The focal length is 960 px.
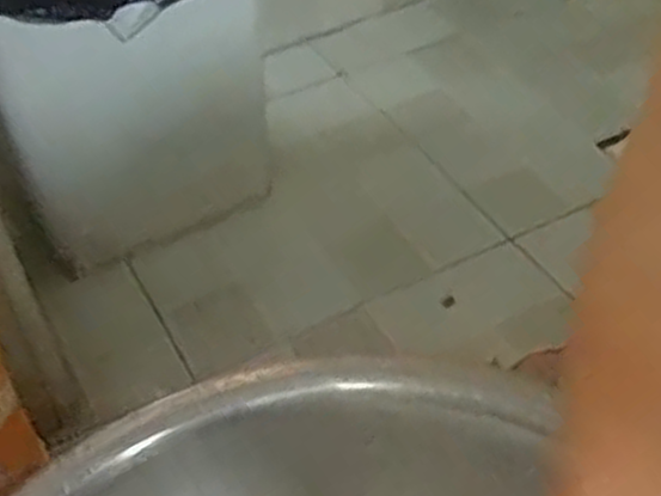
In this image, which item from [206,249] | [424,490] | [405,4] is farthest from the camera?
[405,4]

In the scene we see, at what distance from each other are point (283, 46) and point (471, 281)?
0.385 metres

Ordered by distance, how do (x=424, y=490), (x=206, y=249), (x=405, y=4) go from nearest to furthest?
(x=424, y=490)
(x=206, y=249)
(x=405, y=4)

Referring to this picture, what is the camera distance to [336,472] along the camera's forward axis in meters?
0.591

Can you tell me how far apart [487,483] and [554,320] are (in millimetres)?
227

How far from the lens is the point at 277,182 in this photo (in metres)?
0.920

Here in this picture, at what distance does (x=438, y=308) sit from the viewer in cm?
78.4

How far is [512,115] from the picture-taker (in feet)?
3.409

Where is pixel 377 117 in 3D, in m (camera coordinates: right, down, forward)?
(0.048, -0.132, 0.977)

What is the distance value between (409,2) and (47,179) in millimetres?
493

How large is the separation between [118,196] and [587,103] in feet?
1.716

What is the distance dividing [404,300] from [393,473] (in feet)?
0.750

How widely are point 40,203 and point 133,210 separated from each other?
0.088 meters

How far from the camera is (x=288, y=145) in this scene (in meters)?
0.933

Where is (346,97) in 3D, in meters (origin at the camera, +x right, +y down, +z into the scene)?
(0.017, -0.157, 1.001)

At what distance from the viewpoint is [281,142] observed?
935mm

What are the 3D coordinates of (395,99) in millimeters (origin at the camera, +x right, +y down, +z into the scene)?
(69, -157, 1016)

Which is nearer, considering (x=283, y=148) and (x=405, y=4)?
(x=283, y=148)

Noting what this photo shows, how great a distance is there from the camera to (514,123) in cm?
103.8

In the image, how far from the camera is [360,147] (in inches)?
38.03

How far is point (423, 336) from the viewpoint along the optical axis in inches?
30.49

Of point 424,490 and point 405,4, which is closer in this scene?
point 424,490
